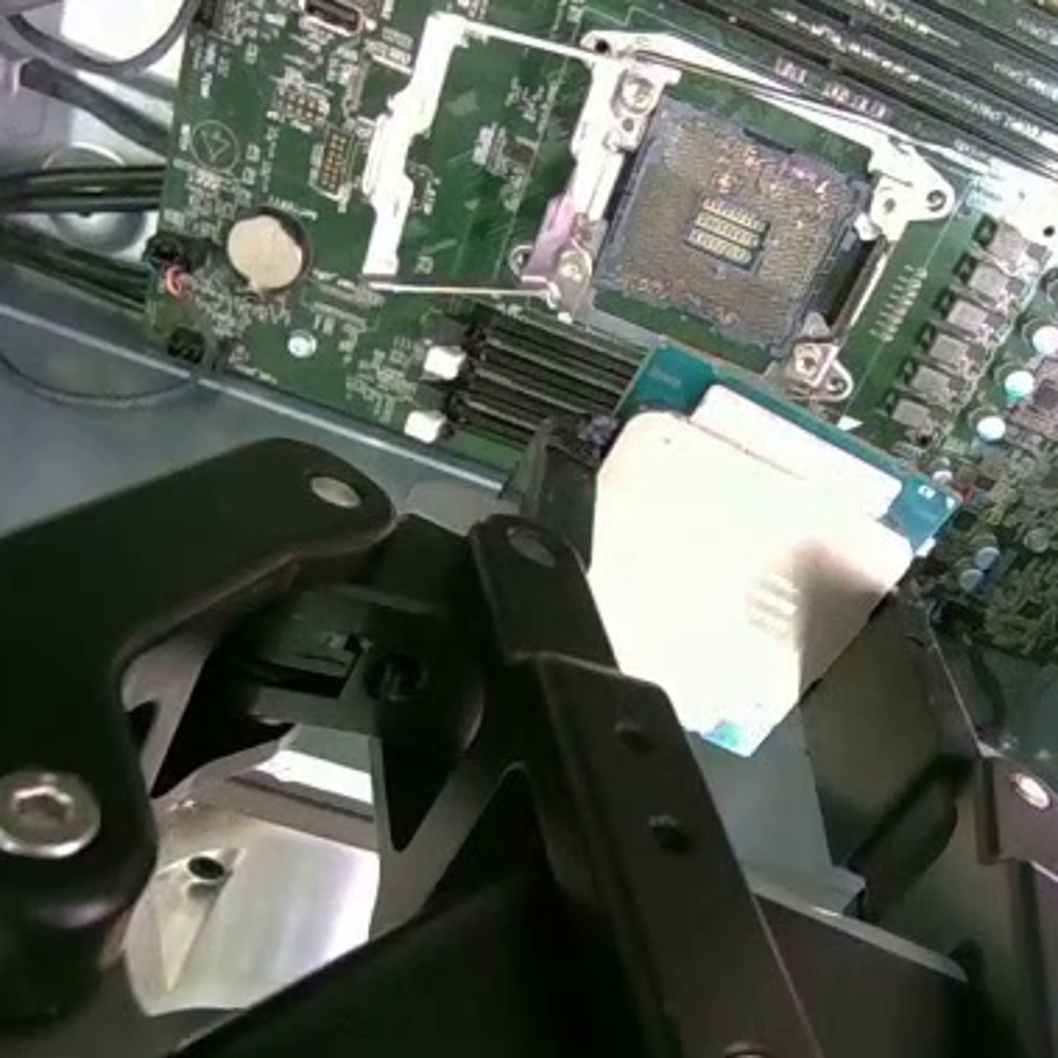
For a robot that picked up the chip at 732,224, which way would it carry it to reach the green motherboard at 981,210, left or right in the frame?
right
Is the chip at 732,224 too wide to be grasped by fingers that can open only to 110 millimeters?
no
